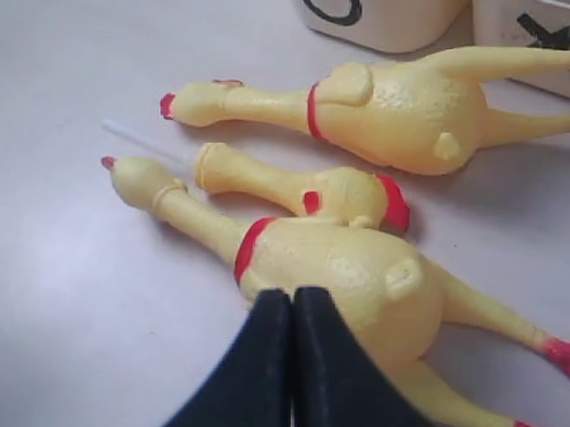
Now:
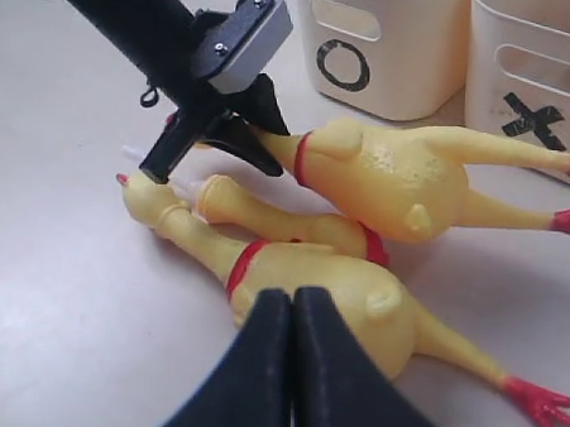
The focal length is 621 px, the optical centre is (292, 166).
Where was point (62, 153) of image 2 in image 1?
[42, 135]
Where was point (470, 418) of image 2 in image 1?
[509, 386]
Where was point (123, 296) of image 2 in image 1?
[126, 289]
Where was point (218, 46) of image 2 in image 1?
moved
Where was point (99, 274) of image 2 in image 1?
[98, 268]
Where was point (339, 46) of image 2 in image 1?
out of view
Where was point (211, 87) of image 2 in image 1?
moved
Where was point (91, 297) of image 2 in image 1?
[93, 294]
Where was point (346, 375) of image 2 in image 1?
on the gripper
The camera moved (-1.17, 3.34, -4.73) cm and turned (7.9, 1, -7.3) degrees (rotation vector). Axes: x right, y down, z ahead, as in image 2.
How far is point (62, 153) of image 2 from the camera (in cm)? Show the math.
Same point in image 1: (42, 135)
Lens distortion: small
With the camera's turn undone = (42, 135) rotated by (-7.9, -1, 7.3) degrees = (30, 188)
Disparity in y = 188 − 153 = 35 px
Pixels from centre = 188 − 166 = 22 px
Depth = (focal length × move down − pixels from centre × move ahead) ÷ disparity = (621 × 3.34 − 22 × (-4.73)) ÷ 35 = (2074.14 − (-104.06)) ÷ 35 = 2178.2 ÷ 35 = 62.2 cm
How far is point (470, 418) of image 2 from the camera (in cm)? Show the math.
Same point in image 1: (509, 386)
Lens distortion: small
With the camera's turn undone = (509, 386) rotated by (-7.9, -1, 7.3) degrees = (473, 514)
Disparity in y = 514 − 418 = 96 px
Pixels from centre = 514 − 166 = 348 px
Depth = (focal length × move down − pixels from centre × move ahead) ÷ disparity = (621 × 3.34 − 348 × (-4.73)) ÷ 96 = (2074.14 − (-1646.04)) ÷ 96 = 3720.18 ÷ 96 = 38.8 cm
